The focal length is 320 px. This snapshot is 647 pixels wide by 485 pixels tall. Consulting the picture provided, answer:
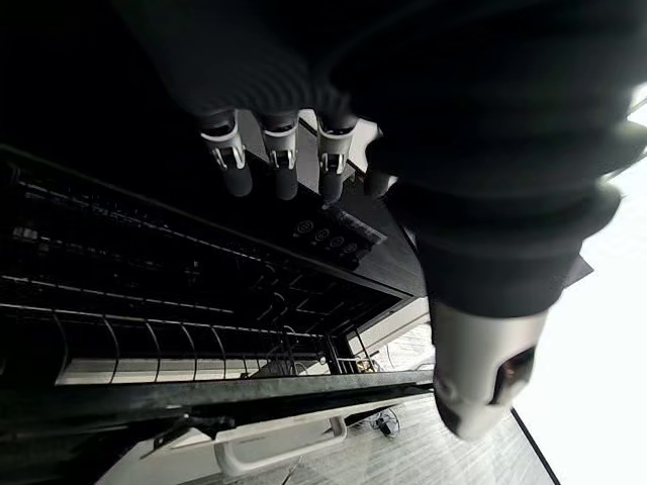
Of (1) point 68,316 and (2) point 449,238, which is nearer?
(2) point 449,238

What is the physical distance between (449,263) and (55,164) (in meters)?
0.237

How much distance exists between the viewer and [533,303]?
0.067 m

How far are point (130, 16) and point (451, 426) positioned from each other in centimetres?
15.0

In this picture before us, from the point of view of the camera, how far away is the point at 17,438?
5.58 inches

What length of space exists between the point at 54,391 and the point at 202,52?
0.173 m

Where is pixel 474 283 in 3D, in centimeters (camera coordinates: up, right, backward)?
(-0.5, 3.2, -6.9)

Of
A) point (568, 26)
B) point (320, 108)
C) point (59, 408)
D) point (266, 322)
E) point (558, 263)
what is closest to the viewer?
point (568, 26)

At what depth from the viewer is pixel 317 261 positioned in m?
0.384

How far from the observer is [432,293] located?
0.082 meters

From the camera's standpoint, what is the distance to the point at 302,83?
72 millimetres

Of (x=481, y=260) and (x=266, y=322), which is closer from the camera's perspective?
(x=481, y=260)

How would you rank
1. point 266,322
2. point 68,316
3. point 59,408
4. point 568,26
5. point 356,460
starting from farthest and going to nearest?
point 356,460 > point 266,322 > point 68,316 > point 59,408 > point 568,26

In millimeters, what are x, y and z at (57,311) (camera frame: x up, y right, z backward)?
(-53, -273, -319)

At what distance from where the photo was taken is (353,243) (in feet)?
1.228

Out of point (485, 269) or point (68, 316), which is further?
point (68, 316)

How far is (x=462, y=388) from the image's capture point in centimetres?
8.6

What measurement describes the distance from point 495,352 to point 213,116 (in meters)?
0.110

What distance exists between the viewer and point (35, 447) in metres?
0.155

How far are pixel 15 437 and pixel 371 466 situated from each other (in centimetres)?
123.8

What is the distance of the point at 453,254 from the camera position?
70 mm

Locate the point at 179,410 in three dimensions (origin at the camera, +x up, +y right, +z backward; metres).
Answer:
(-0.086, -0.085, -0.180)

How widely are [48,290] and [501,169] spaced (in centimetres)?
38.4
